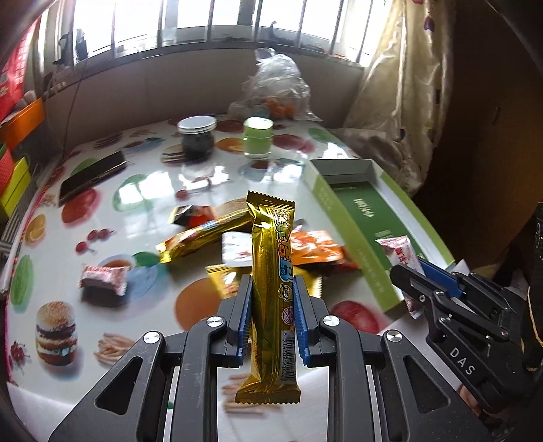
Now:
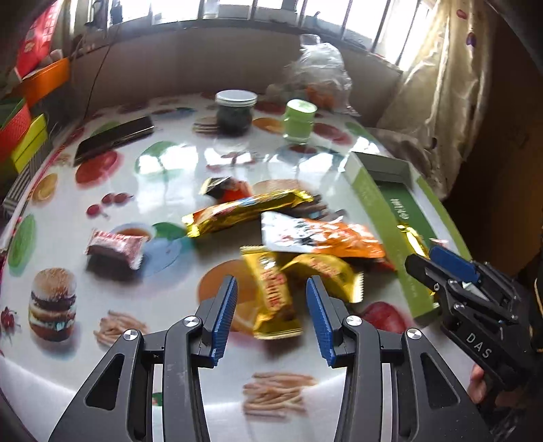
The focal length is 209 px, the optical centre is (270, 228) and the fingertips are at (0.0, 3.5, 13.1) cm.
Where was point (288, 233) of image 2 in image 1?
[245, 249]
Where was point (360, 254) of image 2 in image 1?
[318, 260]
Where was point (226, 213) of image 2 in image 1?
[192, 238]
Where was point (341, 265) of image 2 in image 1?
[299, 272]
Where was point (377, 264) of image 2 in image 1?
[337, 266]
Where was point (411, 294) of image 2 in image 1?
[378, 290]
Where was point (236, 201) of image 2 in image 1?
[200, 226]
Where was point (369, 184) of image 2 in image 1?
[326, 189]
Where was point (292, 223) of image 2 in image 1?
[249, 239]
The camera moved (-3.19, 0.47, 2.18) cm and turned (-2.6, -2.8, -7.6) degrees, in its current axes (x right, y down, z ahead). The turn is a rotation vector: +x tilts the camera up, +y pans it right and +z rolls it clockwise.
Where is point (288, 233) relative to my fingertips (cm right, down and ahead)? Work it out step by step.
In image 1: (245, 249)
Lens distortion: small
Without the rotation = (245, 249) rotated by (2.6, 2.8, 7.6) degrees = (253, 237)
Shift in x = 253 - 288 = -35 px
Pixels from centre = 253 - 270 = -17 px
Depth = (focal length * move right - pixels from centre * move ahead) / shift = (209 * (-3.19) - (-17) * 2.18) / (-35) = (-666.71 - (-37.06)) / (-35) = -629.65 / (-35) = 18.0 cm
Right of the camera = (x - centre x) * depth / focal length = (288 - 270) * 18.0 / 209 = 1.6 cm
Down from the camera = (y - centre y) * depth / focal length = (233 - 228) * 18.0 / 209 = 0.4 cm
Offset = (right, down, depth) - fingertips = (1.6, 0.4, 18.0) - (0.0, 3.5, 13.1) = (1.6, -3.1, 4.9) cm
Between the fingers? no
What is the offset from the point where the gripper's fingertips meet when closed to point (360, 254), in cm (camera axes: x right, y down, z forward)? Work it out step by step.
In image 1: (318, 260)
Lens distortion: too large to triangulate
Depth ≈ 18.6 cm
Right of the camera ≈ 8.7 cm
Down from the camera ≈ 2.5 cm
Offset = (right, down, depth) - fingertips = (8.7, 2.5, 18.6) - (0.0, 3.5, 13.1) = (8.7, -1.0, 5.5) cm
Between the fingers? no
